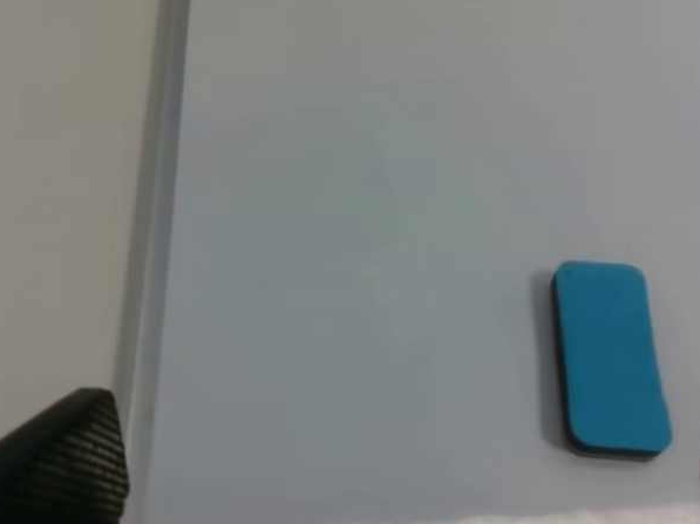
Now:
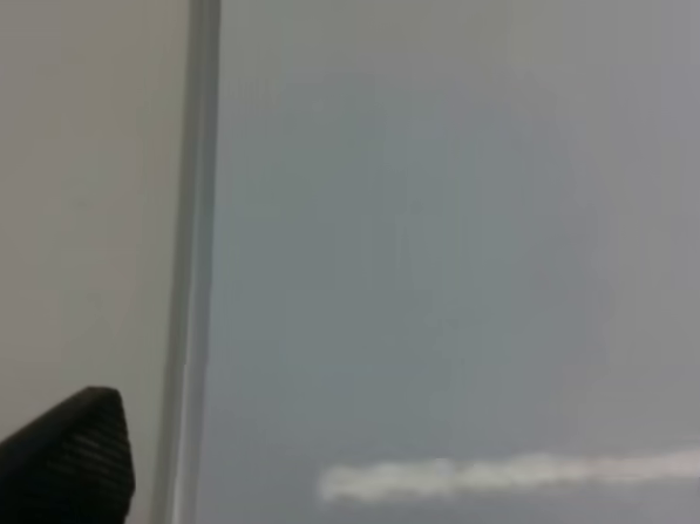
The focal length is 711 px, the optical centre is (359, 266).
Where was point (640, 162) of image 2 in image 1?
[625, 187]
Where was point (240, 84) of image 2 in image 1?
[213, 93]
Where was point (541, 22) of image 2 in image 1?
[524, 46]
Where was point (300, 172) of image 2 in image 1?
[272, 184]
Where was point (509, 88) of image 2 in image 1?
[491, 109]
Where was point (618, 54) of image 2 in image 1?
[602, 80]
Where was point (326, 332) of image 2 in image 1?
[291, 349]
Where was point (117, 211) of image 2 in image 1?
[72, 214]
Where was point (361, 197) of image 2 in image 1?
[335, 211]
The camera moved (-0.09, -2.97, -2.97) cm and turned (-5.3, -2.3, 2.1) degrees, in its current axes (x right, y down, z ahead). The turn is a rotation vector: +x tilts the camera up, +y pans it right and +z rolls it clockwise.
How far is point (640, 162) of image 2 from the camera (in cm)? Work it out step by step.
Match in image 1: (625, 187)
Lens distortion: small
Without the rotation = (625, 187) rotated by (5.3, 2.3, -2.1) degrees = (658, 107)
Disparity in y = 107 − 162 = -55 px
Pixels from centre = 107 − 266 = -159 px
Depth = (focal length × move down − pixels from centre × move ahead) / disparity = (711 × (-2.97) − (-159) × (-2.97)) / (-55) = (-2111.67 − 472.23) / (-55) = -2583.9 / (-55) = 47.0 cm
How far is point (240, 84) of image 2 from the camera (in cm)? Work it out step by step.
Match in image 1: (213, 93)
Lens distortion: small
Without the rotation = (213, 93) rotated by (5.3, 2.3, -2.1) degrees = (231, 28)
Disparity in y = 28 − 84 = -56 px
Pixels from centre = 28 − 266 = -238 px
Depth = (focal length × move down − pixels from centre × move ahead) / disparity = (711 × (-2.97) − (-238) × (-2.97)) / (-56) = (-2111.67 − 706.86) / (-56) = -2818.53 / (-56) = 50.3 cm
